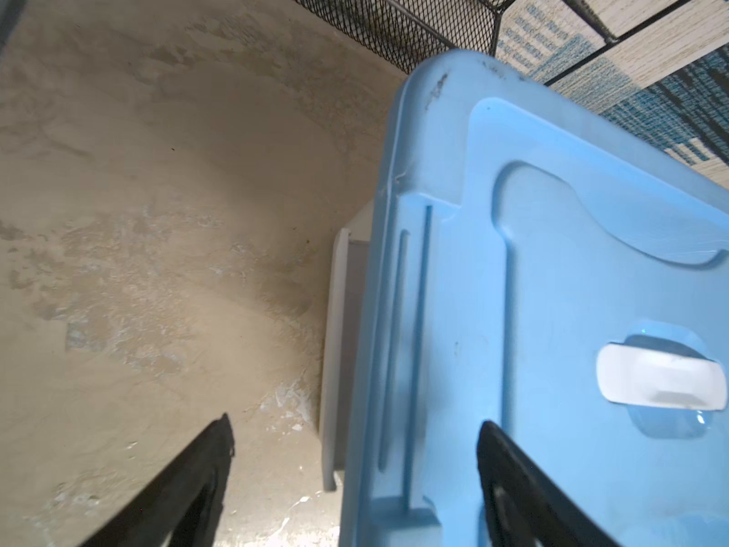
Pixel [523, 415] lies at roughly 13.0 cm from the camera.
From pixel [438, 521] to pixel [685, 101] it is 55.9 cm.
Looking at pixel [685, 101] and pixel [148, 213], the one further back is pixel [685, 101].
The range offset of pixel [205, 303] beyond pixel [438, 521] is 13.4 cm.
